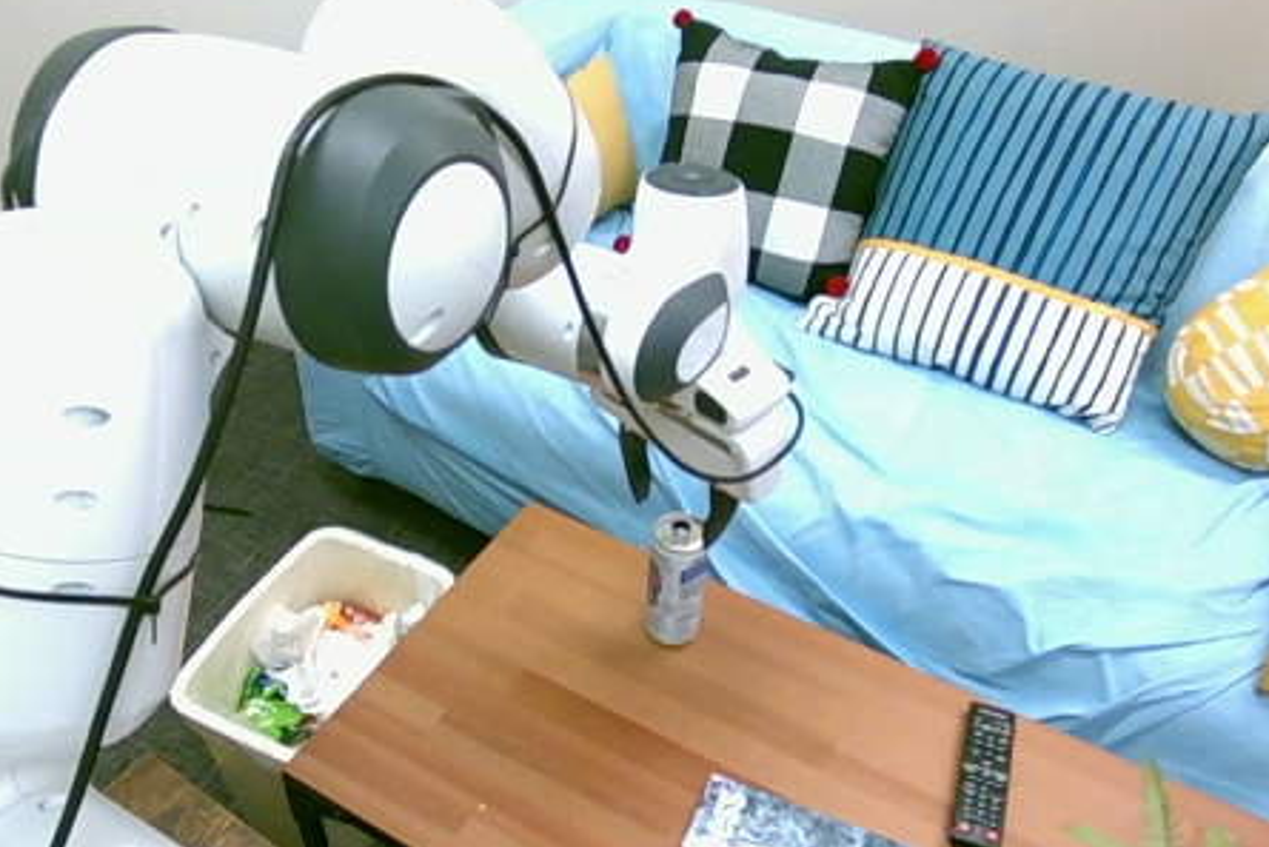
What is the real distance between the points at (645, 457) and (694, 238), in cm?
29.0
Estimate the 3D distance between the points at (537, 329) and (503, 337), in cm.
3.2
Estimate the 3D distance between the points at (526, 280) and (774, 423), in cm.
35.1
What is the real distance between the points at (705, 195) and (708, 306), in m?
0.076
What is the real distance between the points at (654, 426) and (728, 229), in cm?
21.2
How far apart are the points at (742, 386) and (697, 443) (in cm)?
8.0
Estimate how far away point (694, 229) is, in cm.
76.7
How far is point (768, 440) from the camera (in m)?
0.878
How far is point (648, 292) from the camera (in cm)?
75.1
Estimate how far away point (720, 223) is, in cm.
77.6
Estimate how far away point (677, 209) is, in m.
0.767
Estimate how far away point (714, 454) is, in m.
0.917
